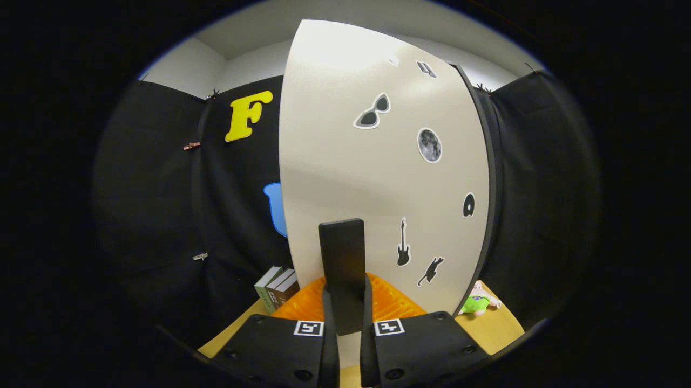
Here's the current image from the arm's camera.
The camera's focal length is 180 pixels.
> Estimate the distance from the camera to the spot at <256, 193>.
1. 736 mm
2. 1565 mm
1
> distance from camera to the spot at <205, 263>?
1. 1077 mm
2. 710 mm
2
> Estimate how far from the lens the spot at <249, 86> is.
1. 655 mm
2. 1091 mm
1
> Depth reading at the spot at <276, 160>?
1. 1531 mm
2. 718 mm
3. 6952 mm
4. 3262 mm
2
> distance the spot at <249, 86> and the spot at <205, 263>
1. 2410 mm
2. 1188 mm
2
